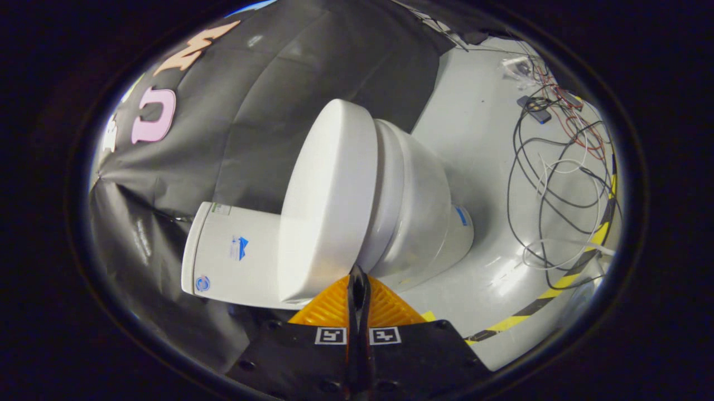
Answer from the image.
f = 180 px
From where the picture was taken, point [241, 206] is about 686mm away.
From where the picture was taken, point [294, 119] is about 550mm away.
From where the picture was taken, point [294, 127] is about 572mm away.
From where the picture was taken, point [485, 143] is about 451mm away.
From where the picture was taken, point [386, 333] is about 67mm away.
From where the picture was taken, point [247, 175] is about 622mm away.
